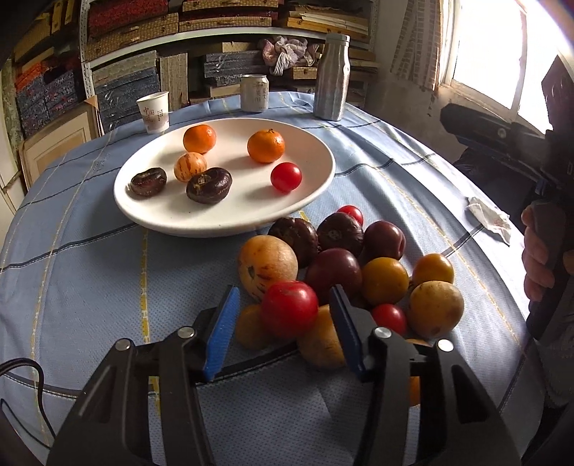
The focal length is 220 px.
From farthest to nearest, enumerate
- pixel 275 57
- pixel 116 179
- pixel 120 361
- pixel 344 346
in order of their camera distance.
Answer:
pixel 275 57 → pixel 116 179 → pixel 344 346 → pixel 120 361

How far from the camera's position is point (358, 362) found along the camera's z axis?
0.064 meters

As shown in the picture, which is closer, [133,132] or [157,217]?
[157,217]

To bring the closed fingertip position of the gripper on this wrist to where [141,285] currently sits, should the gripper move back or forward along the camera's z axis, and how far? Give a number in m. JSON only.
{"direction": "forward", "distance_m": 0.020}

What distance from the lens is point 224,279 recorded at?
16.3 centimetres

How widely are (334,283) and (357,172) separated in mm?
193

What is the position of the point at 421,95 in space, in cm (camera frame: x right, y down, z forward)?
(92.8, -94.8, 104.1)

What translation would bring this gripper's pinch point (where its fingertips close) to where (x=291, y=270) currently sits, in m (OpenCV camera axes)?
(0.005, -0.014, 0.004)

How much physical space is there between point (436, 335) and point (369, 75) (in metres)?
1.746

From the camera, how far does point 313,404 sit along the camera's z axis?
104mm

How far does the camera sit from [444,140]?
106.0cm

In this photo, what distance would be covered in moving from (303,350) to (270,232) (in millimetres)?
87

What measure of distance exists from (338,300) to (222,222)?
3.68 inches

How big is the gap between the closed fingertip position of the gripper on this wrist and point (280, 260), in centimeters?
2.0

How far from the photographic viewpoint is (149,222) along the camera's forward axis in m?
0.145

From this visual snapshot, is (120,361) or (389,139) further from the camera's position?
(389,139)

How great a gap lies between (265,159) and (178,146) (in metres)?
0.145

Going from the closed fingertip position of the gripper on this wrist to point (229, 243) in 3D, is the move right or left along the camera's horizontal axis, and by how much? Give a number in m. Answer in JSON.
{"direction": "left", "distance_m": 0.047}

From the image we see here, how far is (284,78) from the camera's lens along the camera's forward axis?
43.68 inches

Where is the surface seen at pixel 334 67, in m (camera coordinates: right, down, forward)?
(0.107, -0.353, 0.354)

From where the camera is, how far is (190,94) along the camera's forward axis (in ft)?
3.565

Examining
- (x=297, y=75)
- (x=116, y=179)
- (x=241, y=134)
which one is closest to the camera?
(x=116, y=179)

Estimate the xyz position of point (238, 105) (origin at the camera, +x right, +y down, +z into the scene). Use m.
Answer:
(-0.116, -0.332, 0.483)

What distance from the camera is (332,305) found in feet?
0.344

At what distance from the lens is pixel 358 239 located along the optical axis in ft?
0.546

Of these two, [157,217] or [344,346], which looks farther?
[157,217]

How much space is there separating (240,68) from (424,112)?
122.2cm
